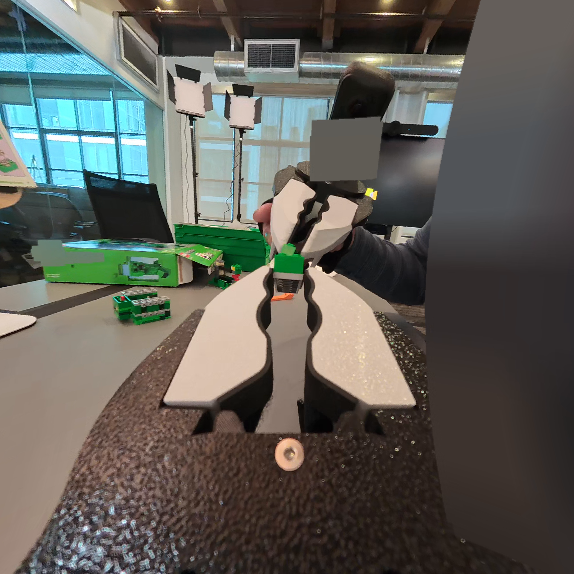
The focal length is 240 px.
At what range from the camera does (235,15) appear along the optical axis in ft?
9.067

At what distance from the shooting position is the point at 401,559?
1.48 inches

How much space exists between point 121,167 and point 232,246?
4932 millimetres

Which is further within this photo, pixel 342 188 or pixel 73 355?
pixel 73 355

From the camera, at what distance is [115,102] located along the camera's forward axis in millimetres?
3997

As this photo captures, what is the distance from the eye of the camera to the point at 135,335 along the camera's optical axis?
0.318 m

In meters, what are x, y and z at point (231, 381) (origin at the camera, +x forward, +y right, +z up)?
(0.068, -0.016, -0.027)

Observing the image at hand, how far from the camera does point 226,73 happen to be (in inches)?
127.34

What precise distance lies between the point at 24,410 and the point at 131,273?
370 mm

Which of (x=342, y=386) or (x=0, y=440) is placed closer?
(x=342, y=386)

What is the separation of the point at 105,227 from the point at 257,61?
318.1cm

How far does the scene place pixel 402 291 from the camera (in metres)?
0.386

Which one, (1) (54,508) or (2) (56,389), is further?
(2) (56,389)

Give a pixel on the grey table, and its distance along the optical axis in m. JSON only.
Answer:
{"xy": [62, 357], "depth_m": 0.260}

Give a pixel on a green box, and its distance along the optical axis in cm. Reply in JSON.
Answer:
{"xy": [118, 264], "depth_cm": 50.7}

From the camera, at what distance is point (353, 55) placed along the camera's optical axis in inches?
117.72

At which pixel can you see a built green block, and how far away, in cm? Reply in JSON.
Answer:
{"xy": [143, 307], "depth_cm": 34.7}

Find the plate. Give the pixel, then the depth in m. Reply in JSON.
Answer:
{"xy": [288, 248], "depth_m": 0.139}

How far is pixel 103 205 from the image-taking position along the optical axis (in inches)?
48.12

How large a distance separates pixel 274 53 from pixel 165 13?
1.270m

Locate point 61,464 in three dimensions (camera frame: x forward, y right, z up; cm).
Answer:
(15.3, -14.3, -11.3)
